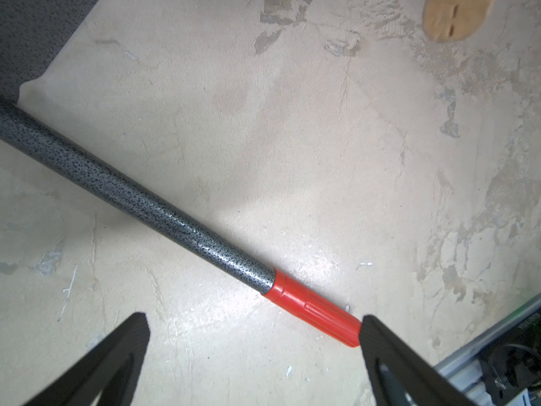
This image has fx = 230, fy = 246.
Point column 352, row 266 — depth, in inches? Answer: 9.5 in.
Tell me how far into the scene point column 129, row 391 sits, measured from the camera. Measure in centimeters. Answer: 7.8 cm.
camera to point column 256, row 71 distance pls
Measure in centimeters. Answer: 20.4 cm.
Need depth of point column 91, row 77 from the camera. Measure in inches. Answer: 6.4 in.
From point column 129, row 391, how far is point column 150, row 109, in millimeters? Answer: 172 mm.
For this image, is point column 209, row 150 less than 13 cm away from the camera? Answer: Nope.
